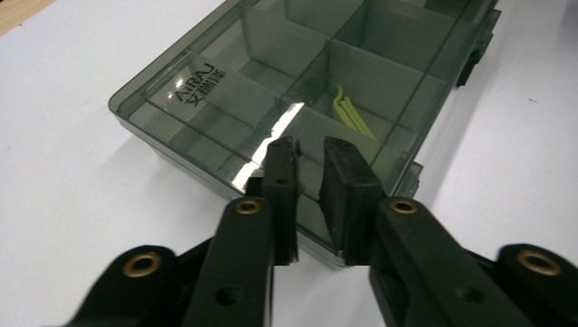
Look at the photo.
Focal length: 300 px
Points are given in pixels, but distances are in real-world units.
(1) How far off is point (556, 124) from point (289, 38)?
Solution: 16.8 centimeters
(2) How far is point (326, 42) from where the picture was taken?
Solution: 15.9 centimeters
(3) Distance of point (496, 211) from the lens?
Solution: 15.1 centimeters
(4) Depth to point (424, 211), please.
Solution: 7.2 centimeters
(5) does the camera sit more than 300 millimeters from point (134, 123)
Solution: nope
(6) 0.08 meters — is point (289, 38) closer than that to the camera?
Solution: nope
